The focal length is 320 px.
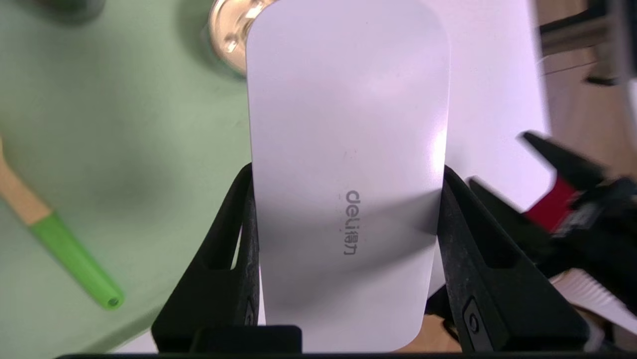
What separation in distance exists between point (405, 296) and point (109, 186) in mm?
211

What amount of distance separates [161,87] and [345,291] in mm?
206

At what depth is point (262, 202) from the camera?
0.100m

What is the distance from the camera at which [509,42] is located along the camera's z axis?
463 millimetres

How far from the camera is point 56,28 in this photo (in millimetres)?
204

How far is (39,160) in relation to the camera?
0.668 feet

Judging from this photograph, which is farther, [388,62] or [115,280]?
[115,280]

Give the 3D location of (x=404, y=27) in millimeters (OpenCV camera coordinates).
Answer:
(24, -41, 88)

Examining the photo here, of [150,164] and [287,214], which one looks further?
[150,164]

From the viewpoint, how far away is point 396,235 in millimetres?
105

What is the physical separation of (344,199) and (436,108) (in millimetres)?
38

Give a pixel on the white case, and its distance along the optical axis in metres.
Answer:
(346, 150), 0.096 metres

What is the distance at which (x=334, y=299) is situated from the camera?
0.112 meters

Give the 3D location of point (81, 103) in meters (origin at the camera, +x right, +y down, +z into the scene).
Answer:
(-0.156, -0.049, 0.213)

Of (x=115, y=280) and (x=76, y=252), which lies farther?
(x=115, y=280)

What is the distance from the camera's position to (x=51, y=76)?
0.669 ft

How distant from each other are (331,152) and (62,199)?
20.8 cm

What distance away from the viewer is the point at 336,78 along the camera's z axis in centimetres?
9.1
